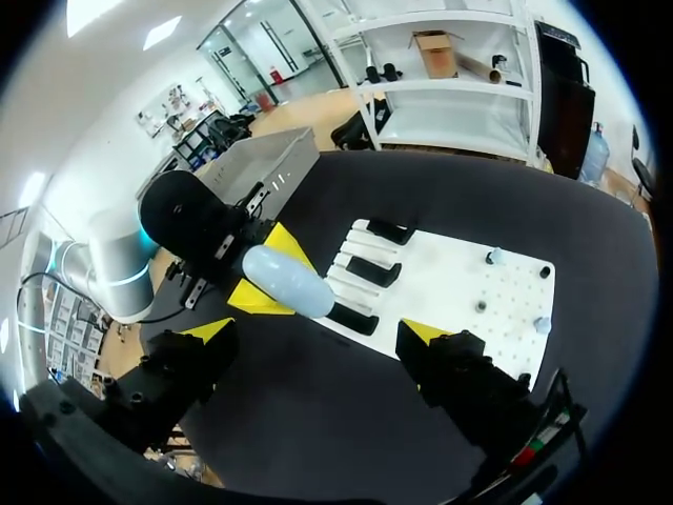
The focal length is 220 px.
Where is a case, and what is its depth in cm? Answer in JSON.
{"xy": [286, 282], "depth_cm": 10.8}
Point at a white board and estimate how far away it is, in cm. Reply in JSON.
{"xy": [452, 278], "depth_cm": 22.2}
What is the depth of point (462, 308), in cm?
19.9
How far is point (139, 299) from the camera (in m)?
0.24
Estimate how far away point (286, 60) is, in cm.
276.2
